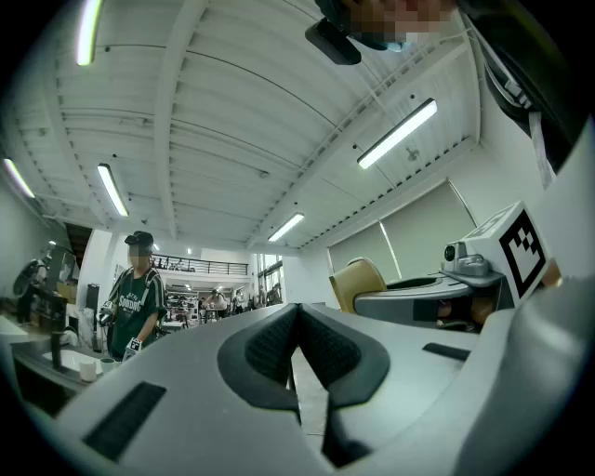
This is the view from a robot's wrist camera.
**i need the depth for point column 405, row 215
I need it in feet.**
10.3

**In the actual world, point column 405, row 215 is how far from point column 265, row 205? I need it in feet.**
11.7

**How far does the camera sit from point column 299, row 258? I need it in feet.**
18.4

